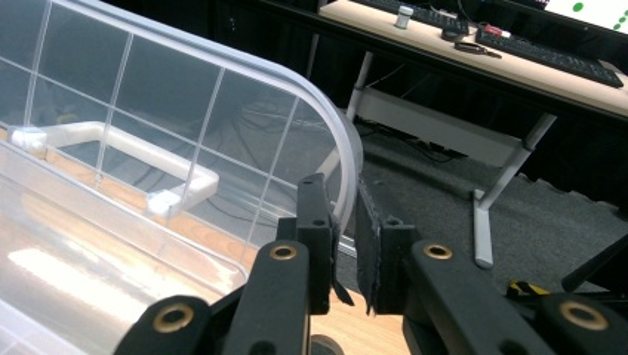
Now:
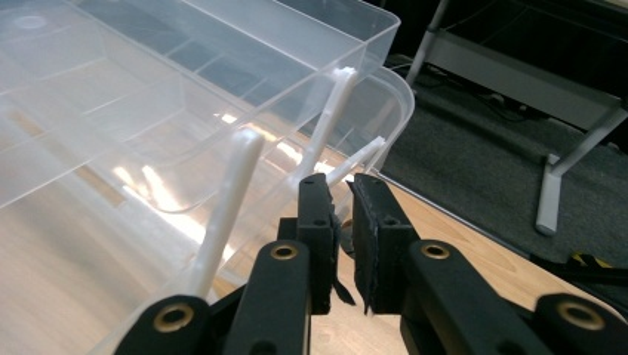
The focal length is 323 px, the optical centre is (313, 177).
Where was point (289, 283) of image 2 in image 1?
on the gripper
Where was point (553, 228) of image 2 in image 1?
[489, 261]
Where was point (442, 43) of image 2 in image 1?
[368, 99]
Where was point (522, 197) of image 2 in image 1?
[459, 234]
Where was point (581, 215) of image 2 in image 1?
[510, 243]
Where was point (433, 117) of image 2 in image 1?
[370, 165]
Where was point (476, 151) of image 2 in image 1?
[412, 194]
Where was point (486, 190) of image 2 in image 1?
[427, 231]
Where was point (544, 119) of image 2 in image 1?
[465, 157]
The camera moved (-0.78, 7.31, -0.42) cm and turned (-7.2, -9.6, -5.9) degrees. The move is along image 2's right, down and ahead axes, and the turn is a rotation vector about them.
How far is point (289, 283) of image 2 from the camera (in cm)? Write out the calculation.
Match in image 1: it moves with the camera, so can't triangulate
Depth by eye ~ 6.1 cm
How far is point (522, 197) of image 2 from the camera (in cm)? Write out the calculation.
Match in image 1: (459, 234)
Lens distortion: small
Corrected for the turn = (459, 234) rotated by (7.2, 9.6, 5.9) degrees = (521, 215)
Parallax in y = 215 - 197 = 18 px
Pixels from centre = 215 - 177 = 38 px
Depth = (focal length * move down - pixels from centre * move ahead) / parallax = (323 * 7.31 - 38 * (-0.42)) / 18 = (2361.13 - (-15.96)) / 18 = 2377.09 / 18 = 132.1 cm
